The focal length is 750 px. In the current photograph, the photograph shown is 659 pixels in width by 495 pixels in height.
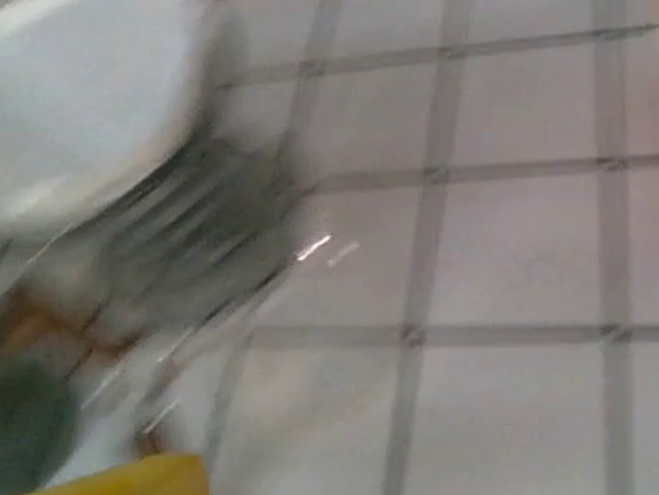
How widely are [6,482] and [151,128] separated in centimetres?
27.9

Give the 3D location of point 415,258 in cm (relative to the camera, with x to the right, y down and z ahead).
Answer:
(4.7, 0.6, 40.0)

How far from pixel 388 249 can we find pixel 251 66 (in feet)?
0.67

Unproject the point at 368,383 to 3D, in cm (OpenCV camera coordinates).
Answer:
(2.0, 6.7, 37.2)

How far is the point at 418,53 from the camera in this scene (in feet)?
1.59

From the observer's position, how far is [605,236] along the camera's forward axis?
0.36 m

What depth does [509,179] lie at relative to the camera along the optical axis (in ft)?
1.33

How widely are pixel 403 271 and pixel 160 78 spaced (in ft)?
0.64

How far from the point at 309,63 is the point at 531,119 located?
17.2cm

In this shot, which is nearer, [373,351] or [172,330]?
[172,330]

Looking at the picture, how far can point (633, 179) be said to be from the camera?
0.37m

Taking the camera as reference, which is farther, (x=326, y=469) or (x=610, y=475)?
(x=326, y=469)

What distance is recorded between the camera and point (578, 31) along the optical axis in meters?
0.44

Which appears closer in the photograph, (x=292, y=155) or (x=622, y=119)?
(x=622, y=119)

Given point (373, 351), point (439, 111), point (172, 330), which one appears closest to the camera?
point (172, 330)

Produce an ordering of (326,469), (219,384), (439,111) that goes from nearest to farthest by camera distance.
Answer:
(326,469)
(219,384)
(439,111)

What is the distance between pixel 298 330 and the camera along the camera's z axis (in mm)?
404

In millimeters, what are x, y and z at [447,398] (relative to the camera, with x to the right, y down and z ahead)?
(56, 71, 352)

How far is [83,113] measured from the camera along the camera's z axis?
0.898ft

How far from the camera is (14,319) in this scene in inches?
14.17

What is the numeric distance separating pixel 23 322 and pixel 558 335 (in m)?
0.25

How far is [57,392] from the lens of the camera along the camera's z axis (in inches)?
17.15

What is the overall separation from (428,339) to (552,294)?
0.216 feet
